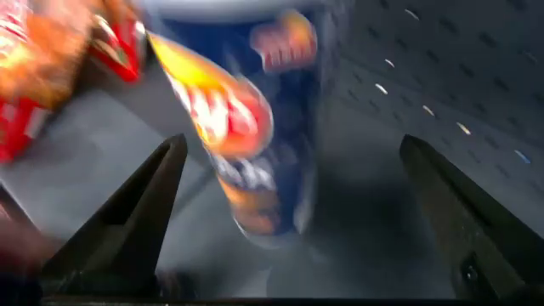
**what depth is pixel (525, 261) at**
3 inches.

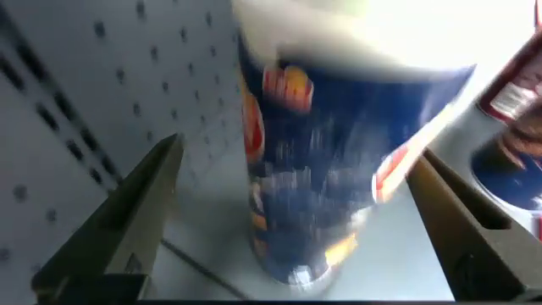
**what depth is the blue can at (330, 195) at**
4 inches.

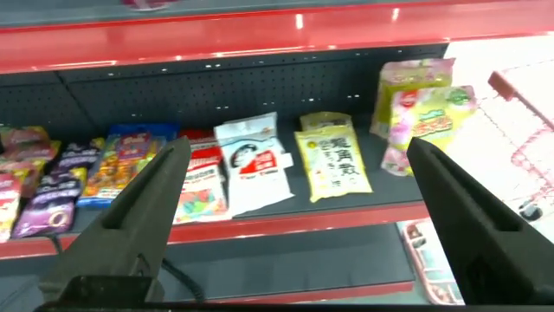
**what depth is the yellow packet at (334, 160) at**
26 inches.

